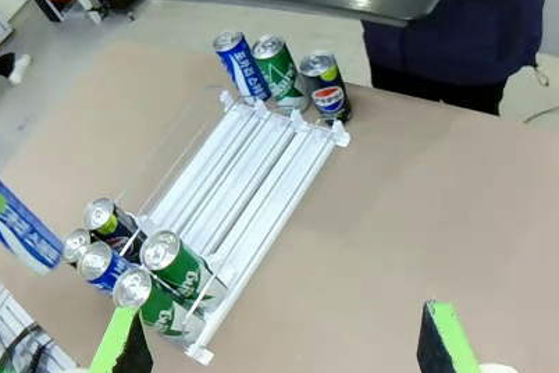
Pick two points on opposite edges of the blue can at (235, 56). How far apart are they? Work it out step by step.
Actual size ≈ 12.0 cm
Opposite edges: (224, 33), (256, 98)
Apparent size = √((256 − 224)² + (98 − 33)²) = 72 px
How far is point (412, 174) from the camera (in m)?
0.670
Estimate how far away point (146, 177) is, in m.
0.836
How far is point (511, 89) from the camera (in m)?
1.778
